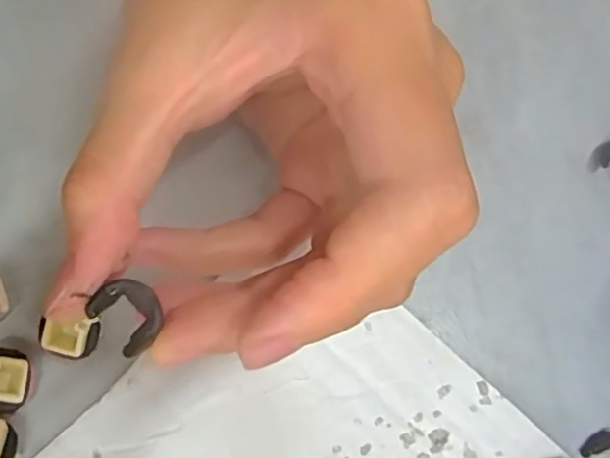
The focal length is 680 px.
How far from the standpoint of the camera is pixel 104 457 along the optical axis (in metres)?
0.171

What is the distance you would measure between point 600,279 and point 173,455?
0.448ft

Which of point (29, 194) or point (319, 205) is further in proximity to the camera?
point (29, 194)

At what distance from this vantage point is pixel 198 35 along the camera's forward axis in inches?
5.54

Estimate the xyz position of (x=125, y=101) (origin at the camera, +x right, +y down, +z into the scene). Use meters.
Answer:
(-0.038, -0.027, 0.139)

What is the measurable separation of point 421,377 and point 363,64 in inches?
4.03

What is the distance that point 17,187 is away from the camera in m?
0.192

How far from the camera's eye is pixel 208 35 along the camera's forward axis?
0.461ft

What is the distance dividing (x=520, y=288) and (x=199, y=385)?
99 millimetres

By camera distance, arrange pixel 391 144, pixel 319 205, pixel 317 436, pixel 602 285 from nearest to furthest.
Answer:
pixel 391 144 → pixel 319 205 → pixel 317 436 → pixel 602 285

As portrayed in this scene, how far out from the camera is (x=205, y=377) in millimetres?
182

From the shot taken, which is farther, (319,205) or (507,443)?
(507,443)

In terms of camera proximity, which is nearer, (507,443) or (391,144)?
(391,144)

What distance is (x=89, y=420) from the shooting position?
0.174m

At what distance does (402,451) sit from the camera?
0.187 m

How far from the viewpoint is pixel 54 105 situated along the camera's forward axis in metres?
0.206

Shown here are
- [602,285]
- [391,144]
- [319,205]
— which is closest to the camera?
[391,144]

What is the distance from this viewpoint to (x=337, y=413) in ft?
0.613

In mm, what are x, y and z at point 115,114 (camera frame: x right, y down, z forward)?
(-40, -24, 138)

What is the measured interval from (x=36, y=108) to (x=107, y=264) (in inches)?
3.87

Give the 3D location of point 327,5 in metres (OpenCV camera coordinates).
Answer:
(0.003, -0.042, 0.131)

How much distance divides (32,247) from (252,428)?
8.1cm
